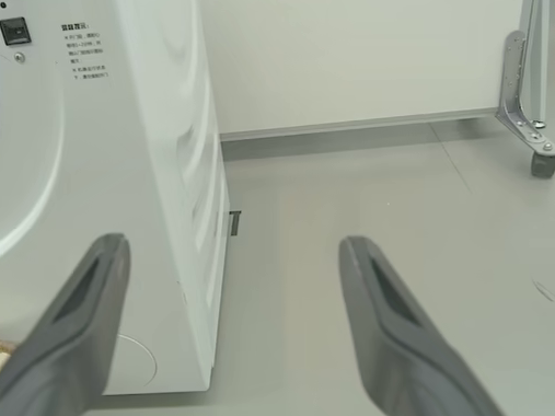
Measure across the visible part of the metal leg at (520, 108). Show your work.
Actual size: about 23.4 cm
Endpoints: (504, 54), (541, 176)
Apparent size = sqrt((541 - 504)^2 + (176 - 54)^2) = 127 px
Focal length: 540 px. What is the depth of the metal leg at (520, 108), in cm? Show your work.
Depth = focal length * actual size / apparent size = 540 * 23.4 / 127 = 99.5 cm
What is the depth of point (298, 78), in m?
1.03
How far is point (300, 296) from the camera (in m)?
0.78
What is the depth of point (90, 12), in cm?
38.3
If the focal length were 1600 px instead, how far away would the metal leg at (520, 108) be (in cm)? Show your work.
Depth = focal length * actual size / apparent size = 1600 * 23.4 / 127 = 294.8 cm
